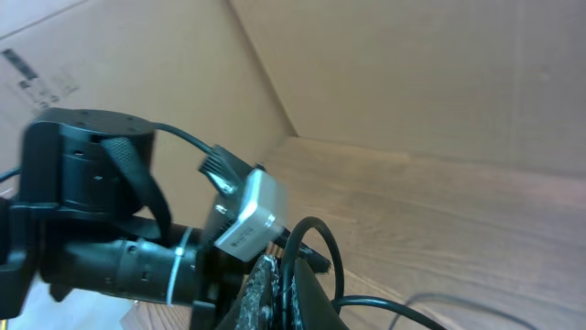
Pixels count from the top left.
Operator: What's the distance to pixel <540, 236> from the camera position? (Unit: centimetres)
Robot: ~53 cm
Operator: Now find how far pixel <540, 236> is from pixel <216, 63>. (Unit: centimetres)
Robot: ~90 cm
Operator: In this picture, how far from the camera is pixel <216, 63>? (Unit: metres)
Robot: ~0.93 m
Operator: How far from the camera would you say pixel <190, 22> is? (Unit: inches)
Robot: ~33 in
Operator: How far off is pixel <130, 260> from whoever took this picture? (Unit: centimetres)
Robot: ~20 cm
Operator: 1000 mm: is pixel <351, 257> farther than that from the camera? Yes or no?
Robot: no
